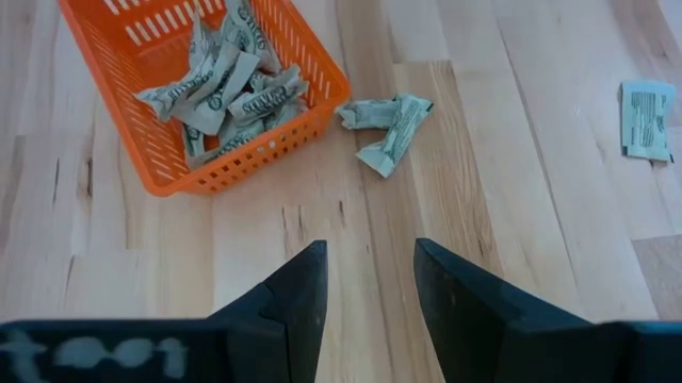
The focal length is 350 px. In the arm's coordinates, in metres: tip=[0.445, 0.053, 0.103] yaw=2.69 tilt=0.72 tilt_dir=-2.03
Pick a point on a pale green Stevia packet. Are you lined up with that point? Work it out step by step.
Pale green Stevia packet: at (647, 95)
Going straight down, the gripper lands at: (360, 289)
Gap right in the image ≈ 0.210 m
Gap up in the image ≈ 0.135 m
Image right, in the arm's axes = (cos(yaw), sin(yaw)) = (cos(2.69), sin(2.69)) = (-0.900, 0.436)
Image up, in the arm's axes = (-sin(yaw), cos(yaw)) = (-0.436, -0.900)
Move = gap right × image right + gap up × image up = 0.210 × (-0.900, 0.436) + 0.135 × (-0.436, -0.900) = (-0.248, -0.030) m
Target = tip + move = (0.445, 0.053) + (-0.248, -0.030) = (0.197, 0.023) m
Length of the move = √((-0.248)² + (-0.030)²) = 0.250 m
Lined up (within 0.02 m)? 0.250 ≥ 0.02, so no
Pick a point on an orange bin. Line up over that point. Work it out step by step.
Orange bin: at (131, 32)
Going straight down, the gripper lands at: (360, 289)
Gap right in the image ≈ -0.155 m
Gap up in the image ≈ 0.167 m
Image right, in the arm's axes = (cos(yaw), sin(yaw)) = (cos(2.69), sin(2.69)) = (-0.900, 0.436)
Image up, in the arm's axes = (-sin(yaw), cos(yaw)) = (-0.436, -0.900)
Move = gap right × image right + gap up × image up = -0.155 × (-0.900, 0.436) + 0.167 × (-0.436, -0.900) = (0.067, -0.218) m
Target = tip + move = (0.445, 0.053) + (0.067, -0.218) = (0.512, -0.165) m
Length of the move = √(0.067² + (-0.218)²) = 0.228 m
Lined up before the move (within 0.02 m)? 0.228 ≥ 0.02, so no
